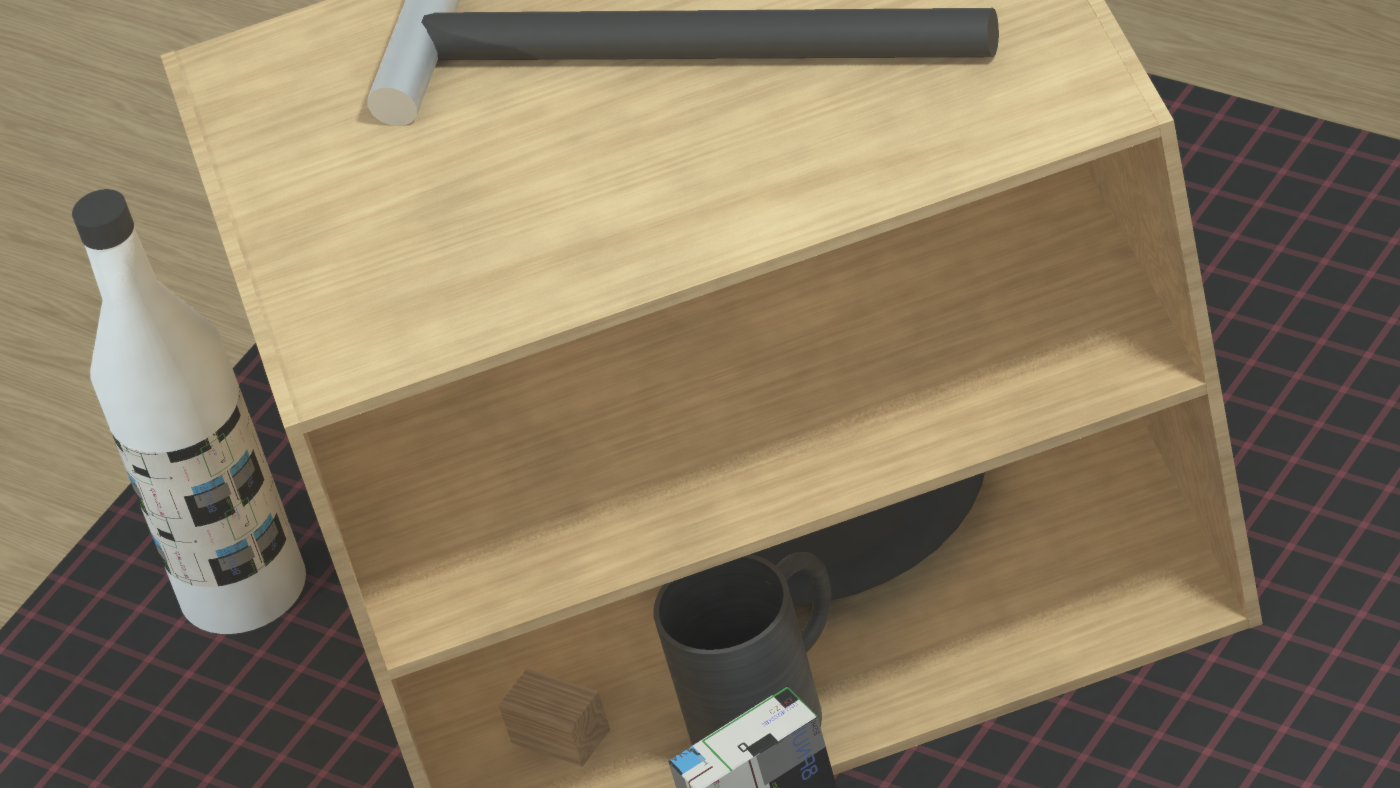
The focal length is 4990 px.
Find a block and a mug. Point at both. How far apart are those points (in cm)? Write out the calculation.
Block: pixel (554, 717), depth ~ 272.7 cm
Mug: pixel (739, 637), depth ~ 273.9 cm
Offset in the image plane ~ 11.0 cm
Depth offset = 273.9 - 272.7 = 1.2 cm
Distance = sqrt(offset in the image plane**2 + depth offset**2) = sqrt(11.0**2 + 1.2**2) = 11.1 cm
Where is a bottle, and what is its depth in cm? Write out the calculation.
Location: (185, 437)
Edge pixels: (112, 434), (238, 385)
Apparent span = sqrt((238 - 112)**2 + (434 - 385)**2) = 135 px
True span ~ 7.5 cm
Distance from the camera = focal length * true span / apparent span = 4990 * 7.5 / 135 = 277.2 cm
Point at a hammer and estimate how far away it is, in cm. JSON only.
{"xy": [661, 39], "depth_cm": 256.7}
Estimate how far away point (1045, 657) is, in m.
2.730
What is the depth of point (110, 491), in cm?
439.4
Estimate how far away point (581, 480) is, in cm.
263.8
